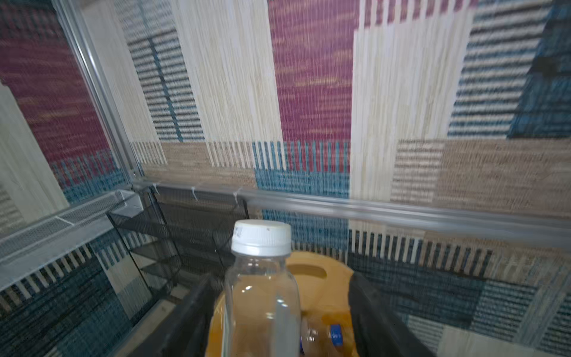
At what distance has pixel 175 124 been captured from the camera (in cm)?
49.2

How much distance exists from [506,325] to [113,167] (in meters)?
0.995

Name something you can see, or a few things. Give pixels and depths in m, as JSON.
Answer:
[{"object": "green-label bottle", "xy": [262, 293], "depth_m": 0.112}]

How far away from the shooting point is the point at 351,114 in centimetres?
34.2

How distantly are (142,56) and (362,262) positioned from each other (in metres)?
0.663

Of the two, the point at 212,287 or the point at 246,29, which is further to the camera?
the point at 246,29

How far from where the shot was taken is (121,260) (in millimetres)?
617

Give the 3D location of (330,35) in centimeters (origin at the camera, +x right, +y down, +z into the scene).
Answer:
(7.3, -20.0, 30.6)

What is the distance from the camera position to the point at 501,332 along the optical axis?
0.402 metres

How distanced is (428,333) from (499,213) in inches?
12.60

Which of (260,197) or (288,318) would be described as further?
(260,197)

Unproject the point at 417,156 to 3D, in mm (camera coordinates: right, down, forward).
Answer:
(224, -31, 333)

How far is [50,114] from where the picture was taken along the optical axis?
18.09 inches

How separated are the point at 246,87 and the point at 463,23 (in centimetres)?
32.7

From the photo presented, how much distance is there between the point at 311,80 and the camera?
13.47 inches

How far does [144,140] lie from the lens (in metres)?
0.557

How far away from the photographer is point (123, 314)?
2.073 feet
